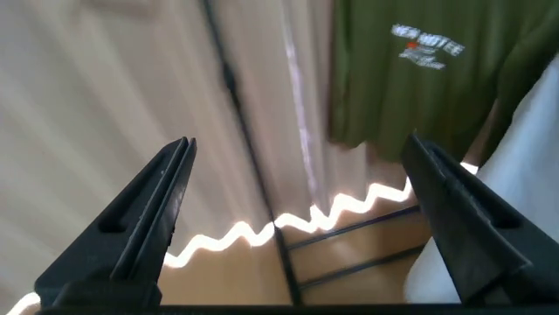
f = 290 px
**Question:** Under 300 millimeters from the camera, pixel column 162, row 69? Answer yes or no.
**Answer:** No.

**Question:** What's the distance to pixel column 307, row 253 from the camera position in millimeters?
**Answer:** 1133 millimeters.

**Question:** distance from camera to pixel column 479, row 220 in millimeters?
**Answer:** 103 millimeters.

